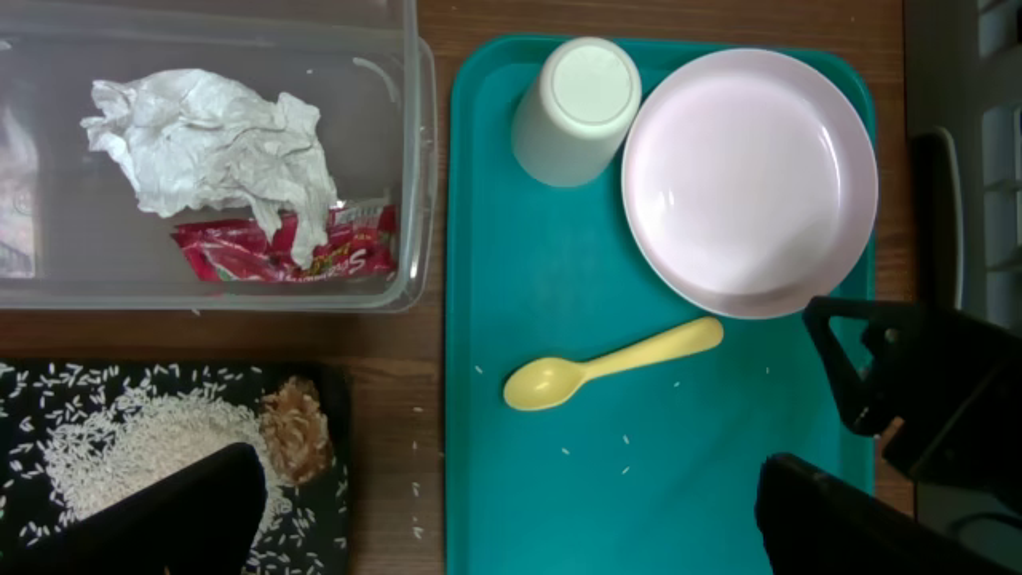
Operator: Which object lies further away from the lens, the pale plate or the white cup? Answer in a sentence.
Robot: Between the pale plate and the white cup, the more distant from the lens is the pale plate.
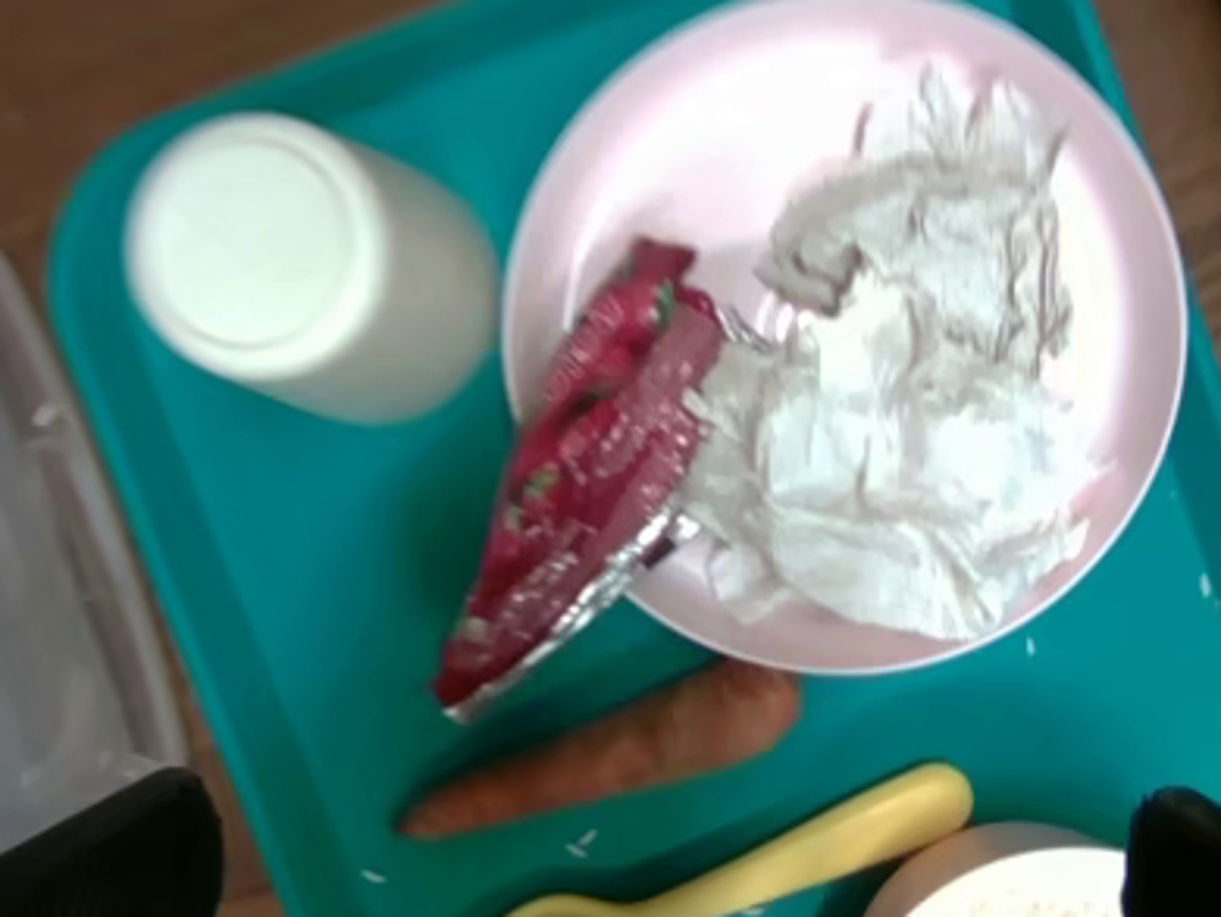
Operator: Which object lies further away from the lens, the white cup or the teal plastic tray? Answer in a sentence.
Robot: Between the white cup and the teal plastic tray, the more distant from the lens is the teal plastic tray.
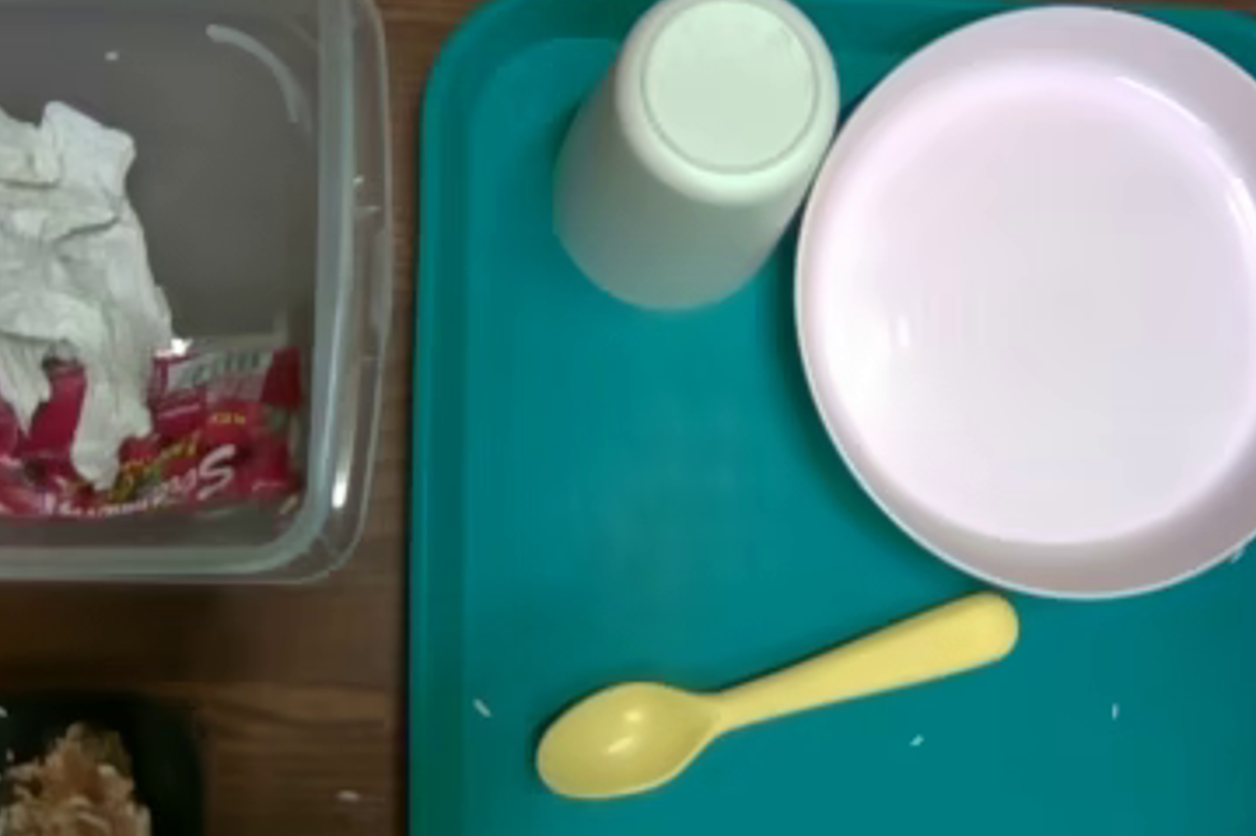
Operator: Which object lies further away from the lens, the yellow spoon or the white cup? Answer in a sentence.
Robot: Between the yellow spoon and the white cup, the more distant from the lens is the yellow spoon.
